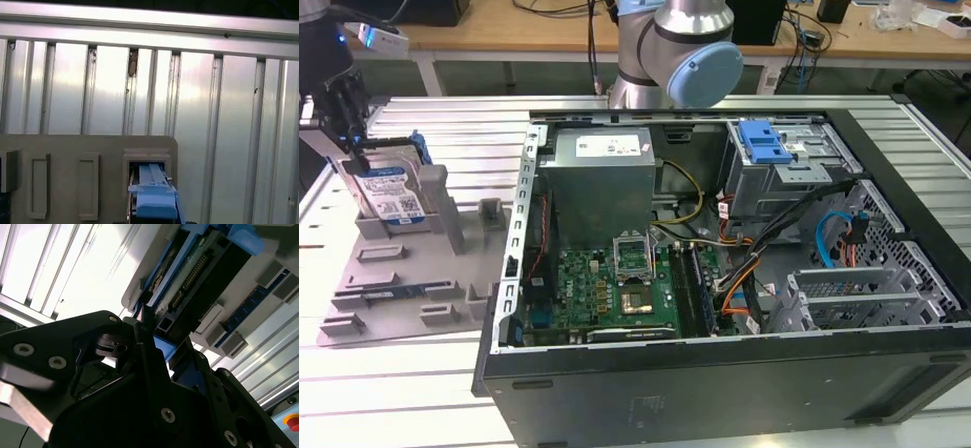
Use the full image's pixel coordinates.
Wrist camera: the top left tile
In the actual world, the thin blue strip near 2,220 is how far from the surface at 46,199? 4.3 centimetres
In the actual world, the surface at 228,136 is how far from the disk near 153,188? 15.9 centimetres
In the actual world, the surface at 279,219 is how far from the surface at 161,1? 98.0 centimetres
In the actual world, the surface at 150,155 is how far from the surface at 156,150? 2.6 centimetres
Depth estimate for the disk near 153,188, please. 14.3 centimetres
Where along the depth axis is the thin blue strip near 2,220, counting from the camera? 25.4 centimetres
